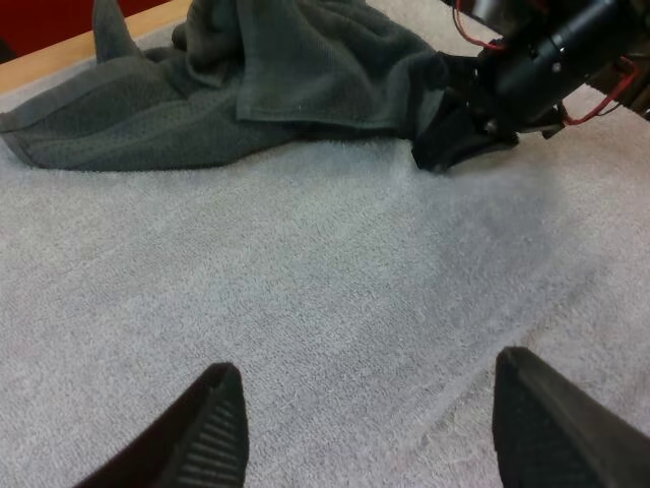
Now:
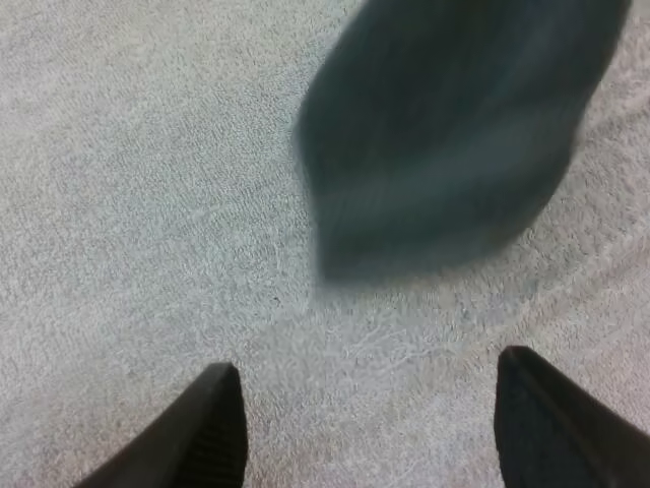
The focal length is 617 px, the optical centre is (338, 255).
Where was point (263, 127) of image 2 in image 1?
hidden
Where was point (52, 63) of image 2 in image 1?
out of view
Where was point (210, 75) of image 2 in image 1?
[101, 396]
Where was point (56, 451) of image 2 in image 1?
out of view
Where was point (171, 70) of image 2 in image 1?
[59, 398]
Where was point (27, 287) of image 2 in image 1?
out of view
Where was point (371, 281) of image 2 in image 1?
out of view
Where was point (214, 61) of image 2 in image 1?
[104, 380]
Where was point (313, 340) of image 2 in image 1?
out of view
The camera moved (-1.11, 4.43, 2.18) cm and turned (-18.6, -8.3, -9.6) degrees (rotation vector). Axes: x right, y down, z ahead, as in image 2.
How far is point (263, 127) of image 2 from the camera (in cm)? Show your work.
In image 1: hidden, so can't triangulate
Depth ≈ 35.2 cm
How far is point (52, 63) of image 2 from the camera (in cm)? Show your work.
In image 1: out of view, so can't triangulate
Depth ≈ 35.6 cm
